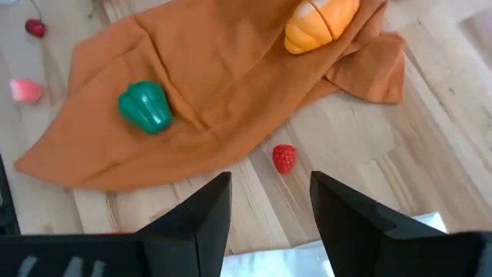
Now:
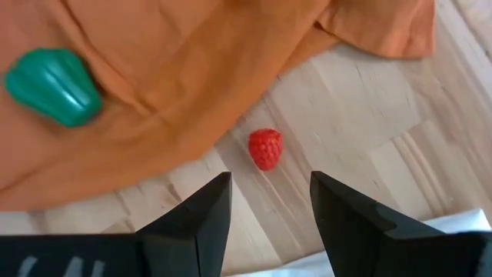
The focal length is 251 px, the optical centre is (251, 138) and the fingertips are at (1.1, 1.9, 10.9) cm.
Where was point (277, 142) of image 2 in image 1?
[293, 153]
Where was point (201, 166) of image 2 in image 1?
[237, 169]
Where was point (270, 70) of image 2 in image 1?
[292, 103]
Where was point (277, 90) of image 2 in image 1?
[295, 119]
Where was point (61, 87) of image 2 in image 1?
[150, 107]
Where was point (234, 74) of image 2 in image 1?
[266, 106]
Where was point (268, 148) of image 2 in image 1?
[286, 157]
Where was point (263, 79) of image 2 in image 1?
[287, 109]
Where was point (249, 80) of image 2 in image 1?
[277, 110]
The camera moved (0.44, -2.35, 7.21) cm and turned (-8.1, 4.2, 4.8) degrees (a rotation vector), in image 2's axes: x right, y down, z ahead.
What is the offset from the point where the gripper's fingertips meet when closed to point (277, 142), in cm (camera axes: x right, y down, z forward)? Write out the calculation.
Match in image 1: (293, 153)
Lens distortion: small
Corrected for the turn = (293, 153) rotated by (8.1, -4.2, -4.8) degrees = (274, 115)
Shift in y = 115 − 142 = -27 px
Pixels from centre = 115 − 138 = -23 px
Depth = (focal length × move down − pixels from centre × move ahead) / shift = (251 × (-2.35) − (-23) × 7.21) / (-27) = (-589.85 − (-165.83)) / (-27) = -424.02 / (-27) = 15.7 cm
Right of the camera = (x − centre x) × depth / focal length = (277 − 251) × 15.7 / 251 = 1.6 cm
Down from the camera = (y − centre y) × depth / focal length = (142 − 138) × 15.7 / 251 = 0.3 cm
From the fingertips = (right, down, depth) − fingertips = (1.6, 0.3, 15.7) − (1.1, 1.9, 10.9) = (0.5, -1.6, 4.8) cm
Between the fingers? no
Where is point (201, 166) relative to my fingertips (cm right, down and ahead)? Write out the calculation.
Match in image 1: (237, 169)
Lens distortion: small
Corrected for the turn = (237, 169) rotated by (8.1, -4.2, -4.8) degrees = (220, 135)
Shift in y = 135 − 166 = -31 px
Pixels from centre = 135 − 138 = -3 px
Depth = (focal length × move down − pixels from centre × move ahead) / shift = (251 × (-2.35) − (-3) × 7.21) / (-31) = (-589.85 − (-21.63)) / (-31) = -568.22 / (-31) = 18.3 cm
Right of the camera = (x − centre x) × depth / focal length = (201 − 251) × 18.3 / 251 = -3.6 cm
Down from the camera = (y − centre y) × depth / focal length = (166 − 138) × 18.3 / 251 = 2.0 cm
From the fingertips = (right, down, depth) − fingertips = (-3.6, 2.0, 18.3) − (1.1, 1.9, 10.9) = (-4.7, 0.1, 7.4) cm
Between the fingers? no
